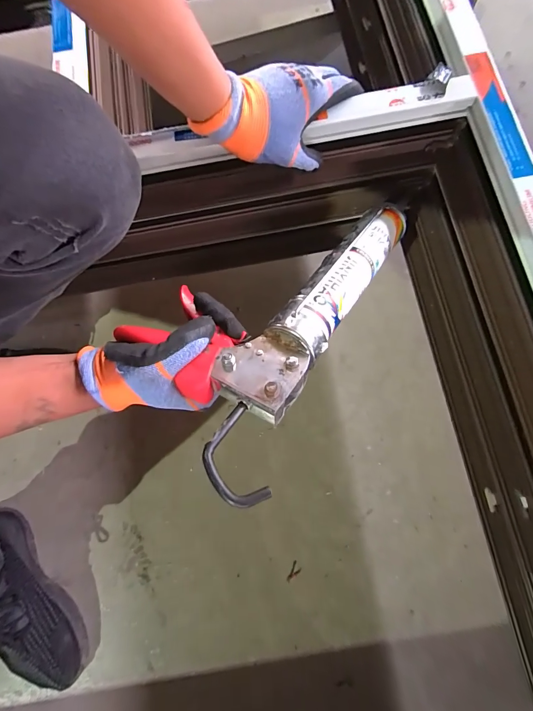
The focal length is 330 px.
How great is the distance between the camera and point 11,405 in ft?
0.871

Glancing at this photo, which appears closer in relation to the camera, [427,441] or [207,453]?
[207,453]

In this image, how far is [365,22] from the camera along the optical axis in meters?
0.538

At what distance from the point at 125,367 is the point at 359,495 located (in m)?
0.427

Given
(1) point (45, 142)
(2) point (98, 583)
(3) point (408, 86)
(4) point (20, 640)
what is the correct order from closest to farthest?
(1) point (45, 142), (3) point (408, 86), (4) point (20, 640), (2) point (98, 583)

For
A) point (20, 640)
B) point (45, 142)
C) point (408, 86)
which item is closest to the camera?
point (45, 142)

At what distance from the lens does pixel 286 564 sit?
521mm

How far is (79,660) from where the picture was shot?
490mm

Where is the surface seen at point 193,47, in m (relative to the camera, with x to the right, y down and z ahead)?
(-0.053, -0.227, 0.247)

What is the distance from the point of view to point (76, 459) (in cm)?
57.4

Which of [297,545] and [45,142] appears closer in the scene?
[45,142]

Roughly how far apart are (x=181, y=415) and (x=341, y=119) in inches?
18.75

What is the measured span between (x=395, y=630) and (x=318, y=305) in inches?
19.40

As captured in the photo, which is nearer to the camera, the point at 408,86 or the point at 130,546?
the point at 408,86

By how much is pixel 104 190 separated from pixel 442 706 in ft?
2.564

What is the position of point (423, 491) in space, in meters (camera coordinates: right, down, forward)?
(0.243, 0.212, 0.521)

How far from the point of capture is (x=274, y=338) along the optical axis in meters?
0.286

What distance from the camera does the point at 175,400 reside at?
279 mm

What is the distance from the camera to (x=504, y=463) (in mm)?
390

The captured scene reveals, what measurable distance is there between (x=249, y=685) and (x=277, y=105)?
1061 mm

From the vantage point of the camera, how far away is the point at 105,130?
24.9 centimetres

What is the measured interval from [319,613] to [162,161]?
24.61 inches

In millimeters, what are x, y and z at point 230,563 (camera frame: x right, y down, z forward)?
(-56, 324, 523)
